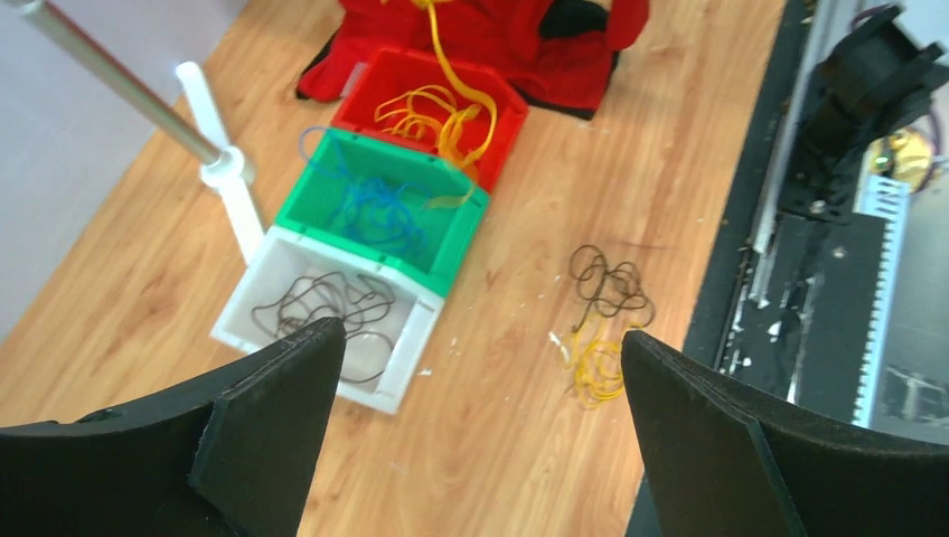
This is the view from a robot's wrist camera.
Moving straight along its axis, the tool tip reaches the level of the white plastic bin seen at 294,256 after 25 cm.
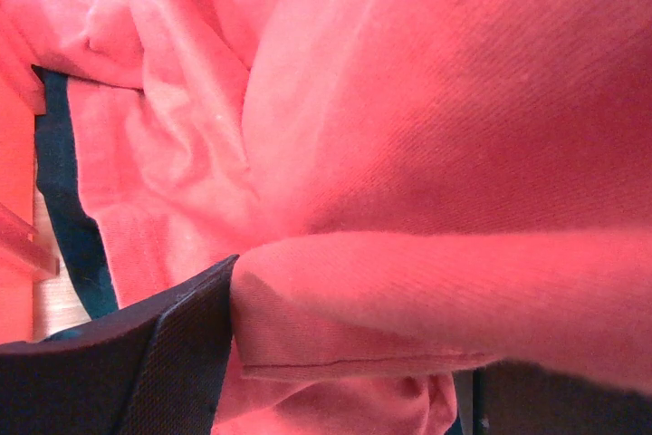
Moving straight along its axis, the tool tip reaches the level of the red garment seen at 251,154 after 4 cm.
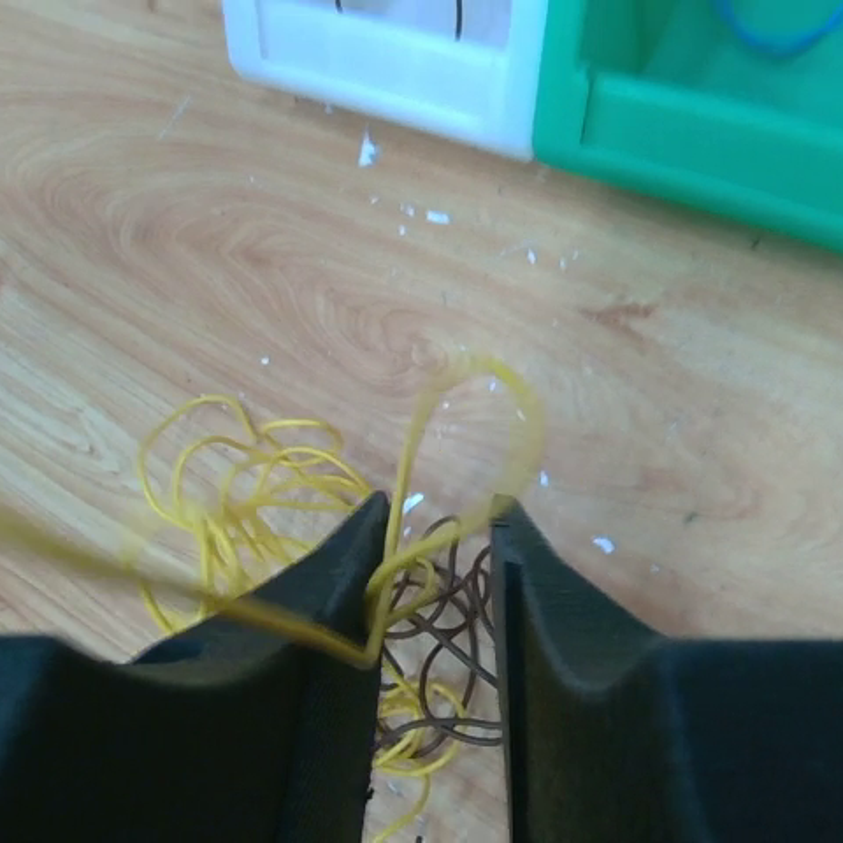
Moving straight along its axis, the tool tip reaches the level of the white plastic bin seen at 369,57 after 16 cm.
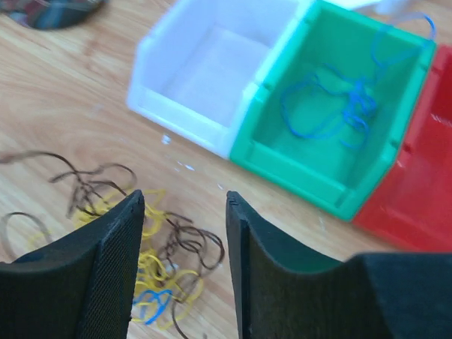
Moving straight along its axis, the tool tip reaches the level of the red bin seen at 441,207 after 8 cm.
